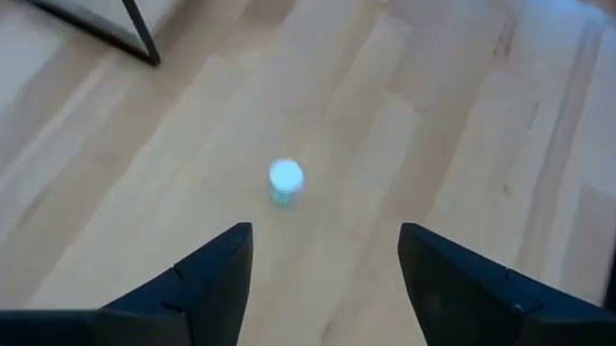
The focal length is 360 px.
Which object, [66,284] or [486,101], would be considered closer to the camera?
[66,284]

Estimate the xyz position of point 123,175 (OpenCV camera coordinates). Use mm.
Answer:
(-177, 3, 338)

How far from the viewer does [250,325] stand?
310 millimetres

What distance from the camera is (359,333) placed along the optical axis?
320mm

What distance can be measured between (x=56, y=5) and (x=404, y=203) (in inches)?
16.39

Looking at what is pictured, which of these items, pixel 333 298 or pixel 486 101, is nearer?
pixel 333 298

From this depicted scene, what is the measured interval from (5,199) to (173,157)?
155 millimetres

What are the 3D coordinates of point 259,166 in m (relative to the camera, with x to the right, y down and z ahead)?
(-0.048, -0.006, 0.360)

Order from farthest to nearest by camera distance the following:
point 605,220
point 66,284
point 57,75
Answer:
point 605,220
point 57,75
point 66,284

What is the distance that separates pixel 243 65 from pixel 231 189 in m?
0.142

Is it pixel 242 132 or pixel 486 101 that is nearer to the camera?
pixel 242 132

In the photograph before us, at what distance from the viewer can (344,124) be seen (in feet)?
1.275

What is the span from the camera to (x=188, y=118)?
0.367m

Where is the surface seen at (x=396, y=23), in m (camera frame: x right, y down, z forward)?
(0.106, -0.180, 0.445)

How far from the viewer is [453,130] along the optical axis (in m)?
0.404

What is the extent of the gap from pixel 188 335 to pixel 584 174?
475 millimetres

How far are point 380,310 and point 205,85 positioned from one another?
286mm

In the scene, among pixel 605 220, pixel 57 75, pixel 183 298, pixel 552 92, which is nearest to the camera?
pixel 183 298

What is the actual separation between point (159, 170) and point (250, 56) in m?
0.161

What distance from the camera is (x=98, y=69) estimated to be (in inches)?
14.62

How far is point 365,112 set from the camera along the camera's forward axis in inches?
15.64

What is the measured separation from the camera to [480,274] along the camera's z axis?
0.074 meters

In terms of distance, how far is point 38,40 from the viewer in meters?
0.373
